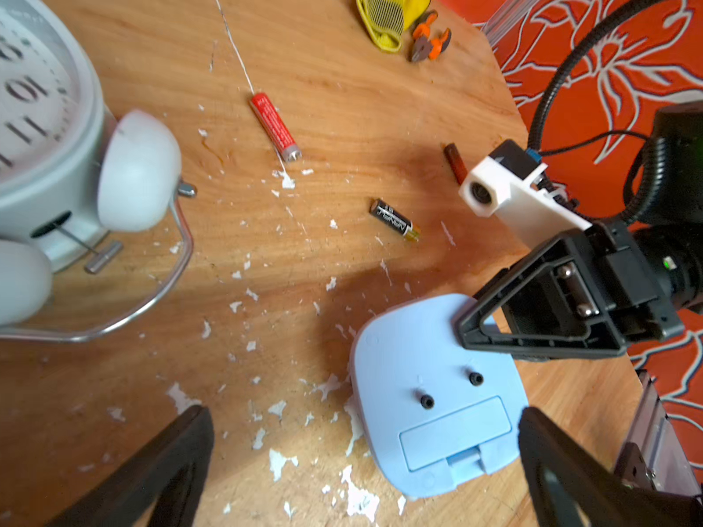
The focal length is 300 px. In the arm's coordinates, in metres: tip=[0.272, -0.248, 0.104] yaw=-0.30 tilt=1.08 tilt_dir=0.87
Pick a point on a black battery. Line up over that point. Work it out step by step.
Black battery: at (394, 219)
Spot straight below the gripper: (276, 420)
Offset right in the picture ≈ 0.076 m
Offset up in the picture ≈ 0.142 m
Picture right, in the arm's axes = (cos(yaw), sin(yaw)) = (cos(-0.30), sin(-0.30)) = (0.955, -0.296)
Picture up, in the arm's axes = (-sin(yaw), cos(yaw)) = (0.296, 0.955)
Move = offset right × picture right + offset up × picture up = 0.076 × (0.955, -0.296) + 0.142 × (0.296, 0.955) = (0.115, 0.113) m
Goal = tip + move = (0.272, -0.248) + (0.115, 0.113) = (0.387, -0.135) m
Length of the move = √(0.115² + 0.113²) = 0.161 m
Lined up before the move (within 0.02 m)? 0.161 ≥ 0.02, so no
